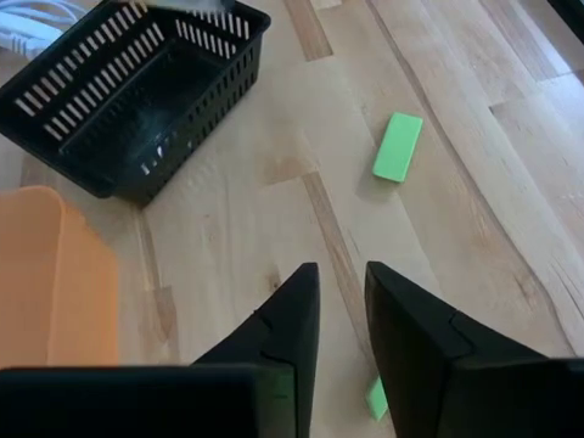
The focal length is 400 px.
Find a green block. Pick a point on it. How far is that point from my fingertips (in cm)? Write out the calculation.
Where the fingertips would meet: at (350, 286), depth ≈ 10.9 cm
Green block: at (403, 132), depth ≈ 26.9 cm
Ahead = object depth - fingertip depth = 26.9 - 10.9 = 16.0 cm
Right of the fingertips ≈ 5.1 cm
Down from the fingertips ≈ -7.6 cm
Straight-line distance = √(ahead² + right² + down²) = √(16.0² + 5.1² + (-7.6)²) = 18.4 cm
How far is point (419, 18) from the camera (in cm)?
32.4
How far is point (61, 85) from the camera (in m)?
0.263
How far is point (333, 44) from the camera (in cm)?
31.7
